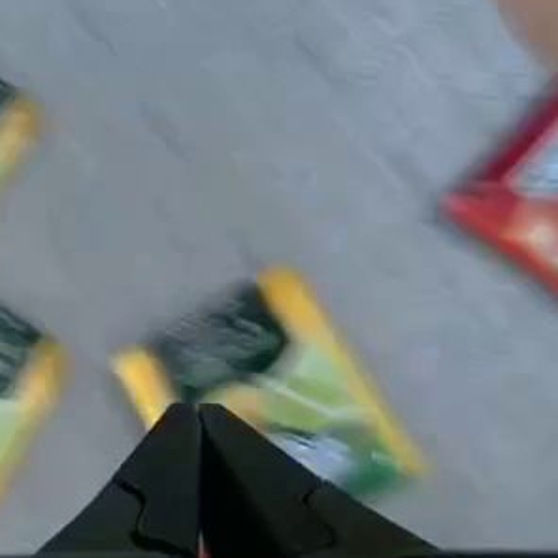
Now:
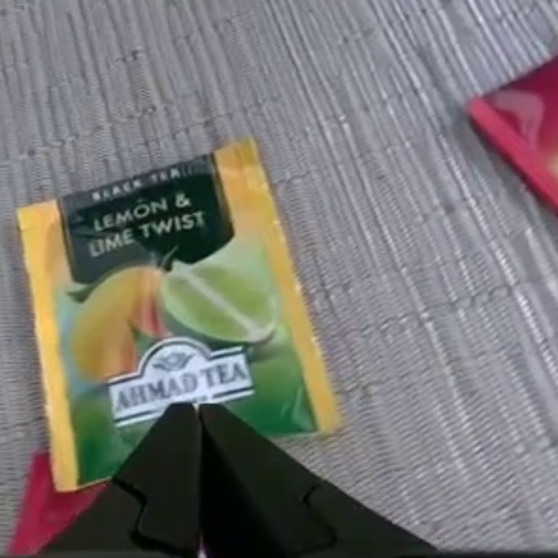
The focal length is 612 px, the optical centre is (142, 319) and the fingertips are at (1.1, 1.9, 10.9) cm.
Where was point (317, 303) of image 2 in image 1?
[379, 381]
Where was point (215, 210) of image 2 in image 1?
[269, 325]
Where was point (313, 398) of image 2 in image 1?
[392, 453]
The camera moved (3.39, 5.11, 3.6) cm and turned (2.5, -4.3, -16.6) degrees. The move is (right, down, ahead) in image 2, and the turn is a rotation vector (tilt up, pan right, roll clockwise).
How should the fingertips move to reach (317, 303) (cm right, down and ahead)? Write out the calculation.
Match in image 1: (379, 381)
Lens distortion: small
With the camera's turn undone = (379, 381) rotated by (-2.5, 4.3, 16.6) degrees = (402, 485)
Shift in y = 485 - 303 = 182 px
Pixels from centre = 485 - 319 = 166 px
Depth = (focal length × move down - pixels from centre × move ahead) / shift = (612 × 5.11 - 166 × 3.6) / 182 = (3127.32 - 597.6) / 182 = 2529.72 / 182 = 13.9 cm
Right of the camera = (x - centre x) × depth / focal length = (317 - 142) × 13.9 / 612 = 4.0 cm
Down from the camera = (y - centre y) × depth / focal length = (303 - 319) × 13.9 / 612 = -0.4 cm
From the fingertips = (right, down, depth) - fingertips = (4.0, -0.4, 13.9) - (1.1, 1.9, 10.9) = (2.9, -2.3, 3.0) cm
Between the fingers? no
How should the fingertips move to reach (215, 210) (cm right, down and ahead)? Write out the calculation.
Match in image 1: (269, 325)
Lens distortion: small
With the camera's turn undone = (269, 325) rotated by (-2.5, 4.3, 16.6) degrees = (306, 395)
Shift in y = 395 - 210 = 185 px
Pixels from centre = 395 - 319 = 76 px
Depth = (focal length × move down - pixels from centre × move ahead) / shift = (612 × 5.11 - 76 × 3.6) / 185 = (3127.32 - 273.6) / 185 = 2853.72 / 185 = 15.4 cm
Right of the camera = (x - centre x) × depth / focal length = (215 - 142) × 15.4 / 612 = 1.8 cm
Down from the camera = (y - centre y) × depth / focal length = (210 - 319) × 15.4 / 612 = -2.7 cm
From the fingertips = (right, down, depth) - fingertips = (1.8, -2.7, 15.4) - (1.1, 1.9, 10.9) = (0.7, -4.6, 4.5) cm
Between the fingers? no
